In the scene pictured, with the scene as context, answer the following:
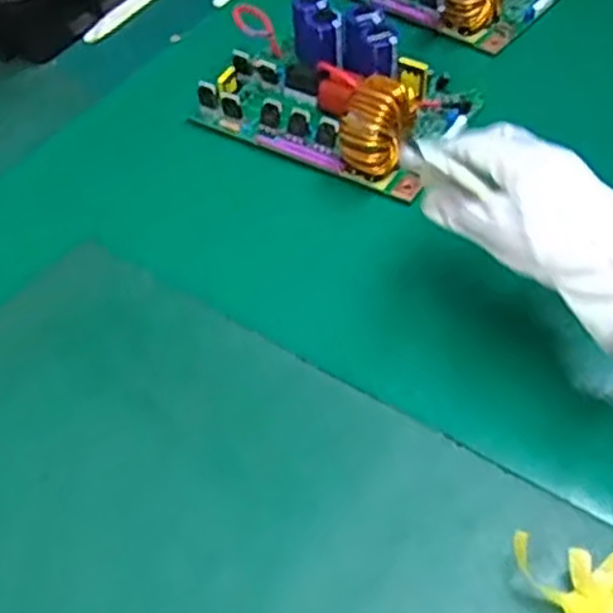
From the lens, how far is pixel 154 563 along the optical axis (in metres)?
0.438

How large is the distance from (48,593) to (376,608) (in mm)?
164

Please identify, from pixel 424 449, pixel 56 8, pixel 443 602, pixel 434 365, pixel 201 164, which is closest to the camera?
pixel 443 602

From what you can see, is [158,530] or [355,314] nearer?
[158,530]

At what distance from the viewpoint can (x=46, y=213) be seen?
60.9cm

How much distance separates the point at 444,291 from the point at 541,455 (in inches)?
4.61

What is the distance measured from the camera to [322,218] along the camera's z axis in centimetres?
58.0

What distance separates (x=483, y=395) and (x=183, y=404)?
18.3 cm

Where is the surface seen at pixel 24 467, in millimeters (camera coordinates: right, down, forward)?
(-158, 90, 478)

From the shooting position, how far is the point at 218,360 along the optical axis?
518 millimetres

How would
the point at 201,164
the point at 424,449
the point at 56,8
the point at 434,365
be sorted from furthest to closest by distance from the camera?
the point at 56,8, the point at 201,164, the point at 434,365, the point at 424,449

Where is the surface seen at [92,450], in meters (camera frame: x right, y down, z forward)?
(-0.121, 0.082, 0.482)

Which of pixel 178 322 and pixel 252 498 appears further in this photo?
pixel 178 322

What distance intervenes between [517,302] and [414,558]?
0.181 meters

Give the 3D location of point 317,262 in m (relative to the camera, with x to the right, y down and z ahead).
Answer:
(0.007, -0.029, 0.567)

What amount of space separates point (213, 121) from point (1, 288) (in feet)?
0.653

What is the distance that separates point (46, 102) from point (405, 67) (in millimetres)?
293

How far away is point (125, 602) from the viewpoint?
1.401 feet

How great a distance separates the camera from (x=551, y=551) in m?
0.433

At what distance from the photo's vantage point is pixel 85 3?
28.65 inches

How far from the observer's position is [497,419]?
0.517 m

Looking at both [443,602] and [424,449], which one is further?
[424,449]

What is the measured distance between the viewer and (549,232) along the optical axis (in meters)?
0.422
